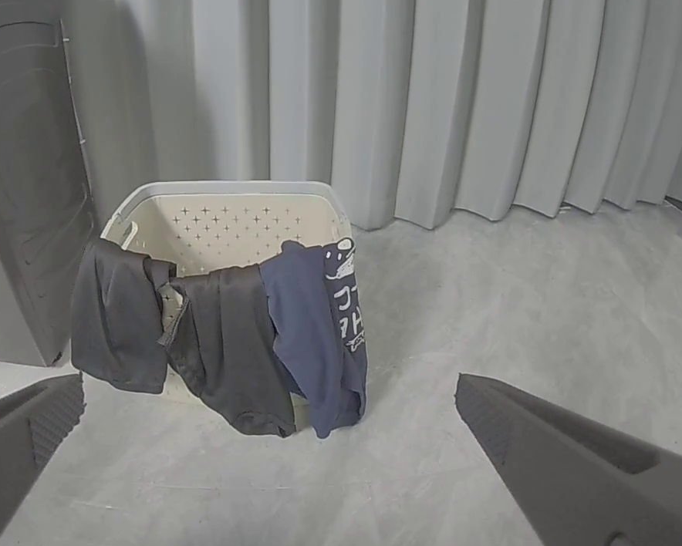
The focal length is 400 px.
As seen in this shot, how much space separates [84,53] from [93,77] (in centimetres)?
7.0

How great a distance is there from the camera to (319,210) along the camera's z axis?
74.4 cm

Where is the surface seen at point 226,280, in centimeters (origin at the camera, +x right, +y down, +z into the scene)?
(-15.3, 1.3, 53.1)

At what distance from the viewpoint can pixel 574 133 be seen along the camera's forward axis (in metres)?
1.175

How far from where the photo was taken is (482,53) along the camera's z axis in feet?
3.404

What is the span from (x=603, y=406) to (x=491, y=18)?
1000 mm

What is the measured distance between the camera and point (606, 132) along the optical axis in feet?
3.992

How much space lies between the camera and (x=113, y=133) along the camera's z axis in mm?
937

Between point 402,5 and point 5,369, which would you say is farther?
point 402,5

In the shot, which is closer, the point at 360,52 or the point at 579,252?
the point at 360,52

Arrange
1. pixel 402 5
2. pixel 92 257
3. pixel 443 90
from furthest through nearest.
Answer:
pixel 443 90 > pixel 402 5 > pixel 92 257

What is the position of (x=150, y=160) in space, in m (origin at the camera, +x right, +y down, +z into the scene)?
(-0.522, -0.298, 0.989)

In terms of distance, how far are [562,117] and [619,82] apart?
0.249 meters

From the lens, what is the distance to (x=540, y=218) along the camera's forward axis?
1.410 m

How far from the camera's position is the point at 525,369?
34.10 inches

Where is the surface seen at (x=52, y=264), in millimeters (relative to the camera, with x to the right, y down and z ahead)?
(-588, 8, 701)

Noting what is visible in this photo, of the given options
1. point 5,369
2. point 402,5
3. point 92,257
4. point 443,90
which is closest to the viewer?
point 92,257

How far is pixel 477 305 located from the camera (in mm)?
1033

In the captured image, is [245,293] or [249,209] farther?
[249,209]

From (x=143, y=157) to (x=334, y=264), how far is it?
779 mm

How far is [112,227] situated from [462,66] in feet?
3.100

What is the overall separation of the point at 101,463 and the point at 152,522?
14.2 centimetres

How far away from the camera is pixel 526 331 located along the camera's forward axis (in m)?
0.961
